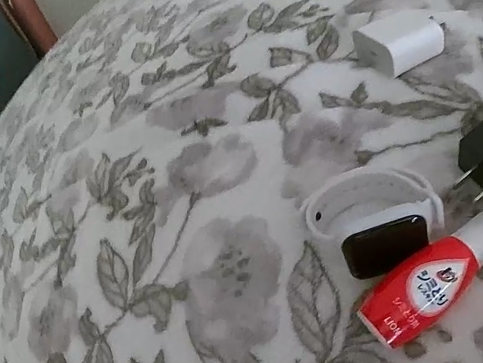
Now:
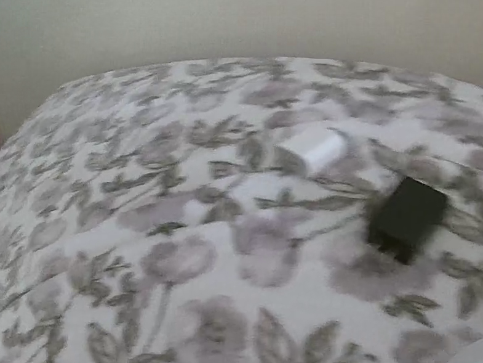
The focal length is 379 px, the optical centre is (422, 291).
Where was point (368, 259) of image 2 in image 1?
[461, 193]
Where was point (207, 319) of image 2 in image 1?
[230, 247]
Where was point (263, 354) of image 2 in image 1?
[297, 306]
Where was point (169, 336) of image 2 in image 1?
[184, 264]
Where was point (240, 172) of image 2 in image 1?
[305, 61]
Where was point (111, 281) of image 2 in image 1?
[130, 189]
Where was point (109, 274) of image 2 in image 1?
[130, 180]
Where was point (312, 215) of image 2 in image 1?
[391, 122]
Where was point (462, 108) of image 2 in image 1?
out of view
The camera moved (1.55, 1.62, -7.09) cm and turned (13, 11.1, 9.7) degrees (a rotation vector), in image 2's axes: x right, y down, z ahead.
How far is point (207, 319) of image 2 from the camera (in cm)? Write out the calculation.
In image 1: (230, 247)
Lens distortion: too large to triangulate
Depth by eye ≈ 22.4 cm
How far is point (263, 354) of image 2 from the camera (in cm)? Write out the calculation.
In image 1: (297, 306)
Lens distortion: too large to triangulate
Depth by eye ≈ 21.8 cm
